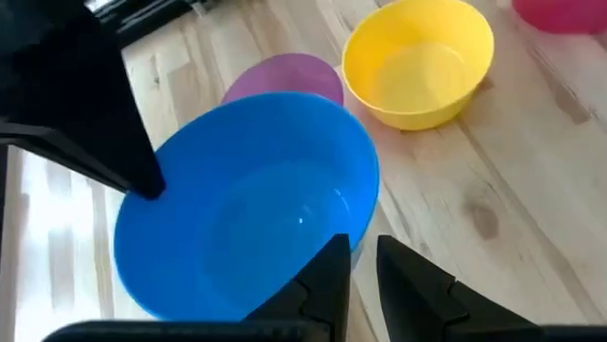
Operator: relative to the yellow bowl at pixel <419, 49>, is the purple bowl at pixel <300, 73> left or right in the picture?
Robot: left
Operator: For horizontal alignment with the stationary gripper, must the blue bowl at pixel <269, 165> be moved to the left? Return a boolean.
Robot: false
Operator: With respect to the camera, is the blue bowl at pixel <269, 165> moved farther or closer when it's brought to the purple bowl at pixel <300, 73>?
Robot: farther
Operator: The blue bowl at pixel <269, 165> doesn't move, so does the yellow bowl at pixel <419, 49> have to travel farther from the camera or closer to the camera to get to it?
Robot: closer
